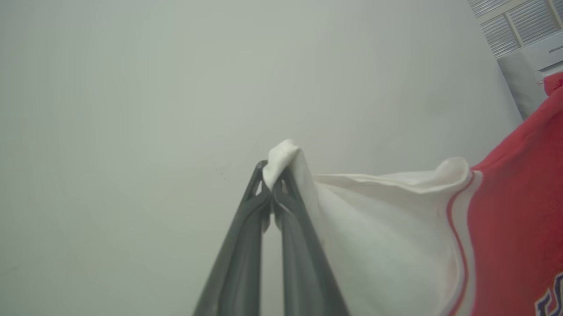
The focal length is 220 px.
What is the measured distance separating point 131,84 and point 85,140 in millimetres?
150

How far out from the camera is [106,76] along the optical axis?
45.1 cm

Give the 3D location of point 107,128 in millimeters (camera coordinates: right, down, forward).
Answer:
(-363, -47, 443)

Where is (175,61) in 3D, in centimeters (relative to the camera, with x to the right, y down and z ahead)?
(-23.2, -19.8, 47.2)

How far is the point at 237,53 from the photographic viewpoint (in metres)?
0.490

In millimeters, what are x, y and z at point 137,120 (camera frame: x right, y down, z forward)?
(-306, -63, 453)

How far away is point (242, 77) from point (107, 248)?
46.0cm

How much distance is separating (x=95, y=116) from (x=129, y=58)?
143mm

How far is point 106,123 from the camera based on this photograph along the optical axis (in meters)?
0.443

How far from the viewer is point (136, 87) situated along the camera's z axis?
1.505ft

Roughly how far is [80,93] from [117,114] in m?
0.092

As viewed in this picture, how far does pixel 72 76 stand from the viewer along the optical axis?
44.3 centimetres

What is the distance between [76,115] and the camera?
1.429 feet

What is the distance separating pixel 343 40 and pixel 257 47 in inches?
8.18

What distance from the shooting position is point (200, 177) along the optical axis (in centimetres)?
47.7

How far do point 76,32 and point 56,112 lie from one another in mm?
180

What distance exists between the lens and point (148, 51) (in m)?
0.466

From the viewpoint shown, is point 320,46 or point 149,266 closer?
point 149,266

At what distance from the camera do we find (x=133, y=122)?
452mm

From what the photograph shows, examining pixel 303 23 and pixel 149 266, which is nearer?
pixel 149 266
